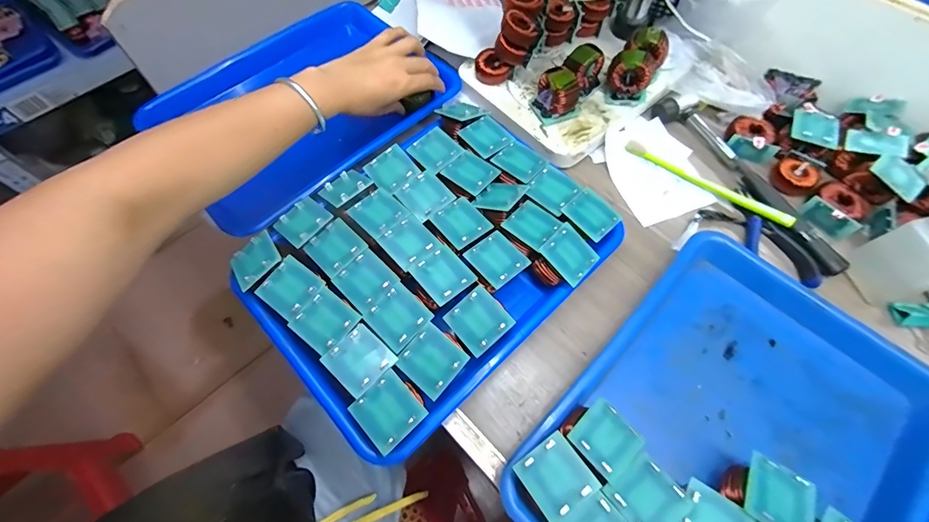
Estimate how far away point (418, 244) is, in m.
0.367
